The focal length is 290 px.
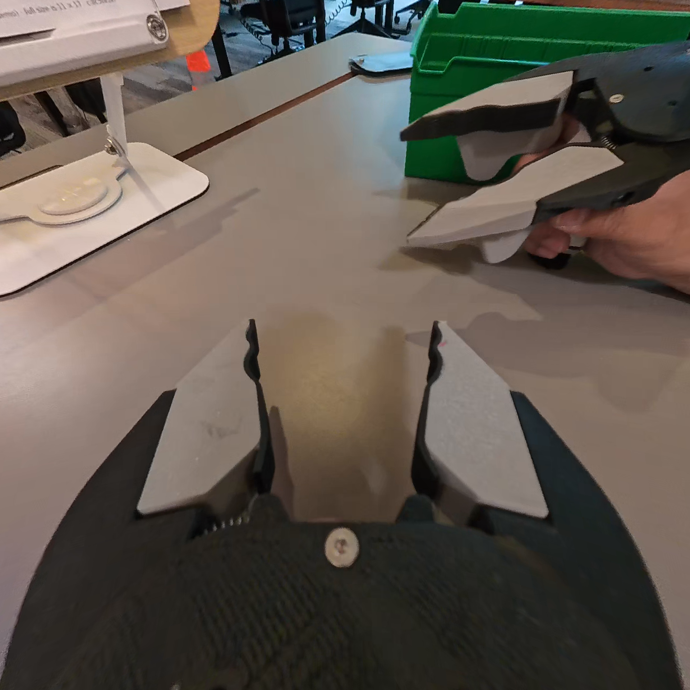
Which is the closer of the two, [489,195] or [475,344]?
[489,195]

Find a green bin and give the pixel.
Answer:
[523, 67]

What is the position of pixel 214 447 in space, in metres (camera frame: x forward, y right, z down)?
(0.071, -0.032, 0.025)

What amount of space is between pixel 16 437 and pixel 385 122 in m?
0.502

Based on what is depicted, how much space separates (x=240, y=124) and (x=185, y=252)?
264 millimetres

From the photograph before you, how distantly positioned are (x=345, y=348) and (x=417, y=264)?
0.106m

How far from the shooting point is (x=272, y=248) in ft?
0.866

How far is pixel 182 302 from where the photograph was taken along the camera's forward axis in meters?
0.229

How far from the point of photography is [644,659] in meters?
0.041

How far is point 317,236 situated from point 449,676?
279mm

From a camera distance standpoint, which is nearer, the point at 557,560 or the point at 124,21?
the point at 557,560

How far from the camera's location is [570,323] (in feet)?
0.712

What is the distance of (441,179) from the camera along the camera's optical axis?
1.047 ft

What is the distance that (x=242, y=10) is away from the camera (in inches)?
87.45

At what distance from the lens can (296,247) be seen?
26.4 cm

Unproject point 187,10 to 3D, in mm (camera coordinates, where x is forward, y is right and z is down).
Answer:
(217, -118, -250)

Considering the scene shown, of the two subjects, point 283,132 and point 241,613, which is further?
point 283,132

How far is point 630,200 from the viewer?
13.9cm

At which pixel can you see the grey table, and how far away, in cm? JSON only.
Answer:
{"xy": [298, 242], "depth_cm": 26.8}
